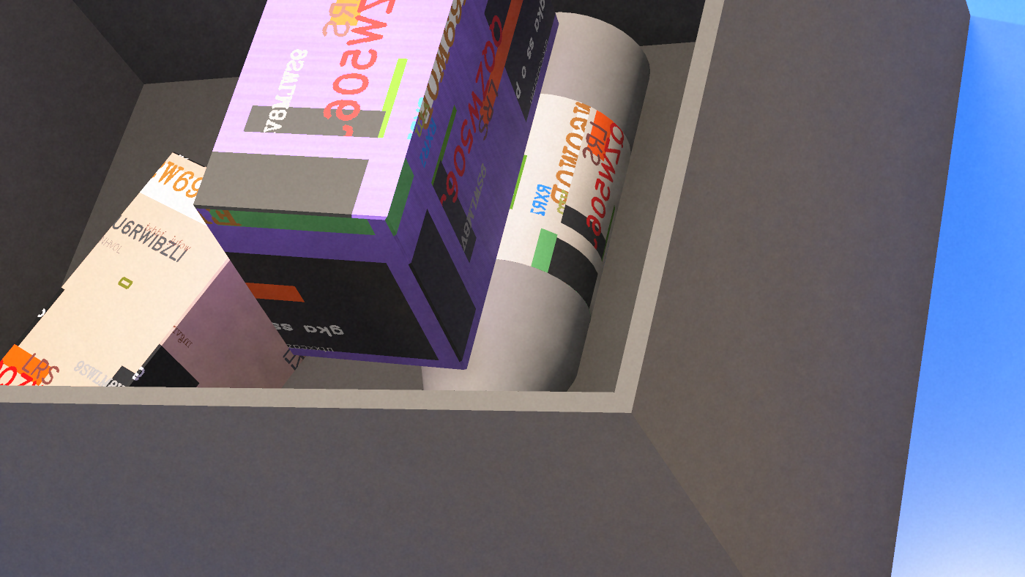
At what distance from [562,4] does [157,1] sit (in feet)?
0.629

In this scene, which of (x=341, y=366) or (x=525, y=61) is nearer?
(x=525, y=61)

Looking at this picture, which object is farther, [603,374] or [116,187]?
[116,187]

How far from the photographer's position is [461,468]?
0.471 metres

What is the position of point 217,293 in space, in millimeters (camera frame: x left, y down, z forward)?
(113, 2, 719)

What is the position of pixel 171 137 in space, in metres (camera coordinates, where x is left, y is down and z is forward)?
(0.159, -0.070, 0.876)

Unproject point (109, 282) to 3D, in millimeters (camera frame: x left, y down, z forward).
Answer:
(158, -2, 736)

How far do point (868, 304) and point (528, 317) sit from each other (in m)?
0.127

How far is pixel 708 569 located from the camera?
1.608 feet

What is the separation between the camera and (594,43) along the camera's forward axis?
72.6cm

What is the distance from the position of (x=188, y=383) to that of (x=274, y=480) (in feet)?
0.739

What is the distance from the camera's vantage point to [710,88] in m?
0.472

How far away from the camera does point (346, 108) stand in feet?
1.980

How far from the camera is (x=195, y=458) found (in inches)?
19.95

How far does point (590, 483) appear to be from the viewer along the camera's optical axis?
46.1 centimetres

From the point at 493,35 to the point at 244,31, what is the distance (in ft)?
0.734

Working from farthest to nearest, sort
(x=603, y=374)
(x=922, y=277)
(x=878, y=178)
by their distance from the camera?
(x=603, y=374) > (x=922, y=277) > (x=878, y=178)

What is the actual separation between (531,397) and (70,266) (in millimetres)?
466

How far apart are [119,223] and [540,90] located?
0.179 metres

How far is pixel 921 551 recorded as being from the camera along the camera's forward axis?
24.39 inches

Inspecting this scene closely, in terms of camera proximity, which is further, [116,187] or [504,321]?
[116,187]

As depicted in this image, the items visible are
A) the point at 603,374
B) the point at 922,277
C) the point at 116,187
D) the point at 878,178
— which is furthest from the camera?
the point at 116,187

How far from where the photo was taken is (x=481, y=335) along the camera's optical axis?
66.4 cm
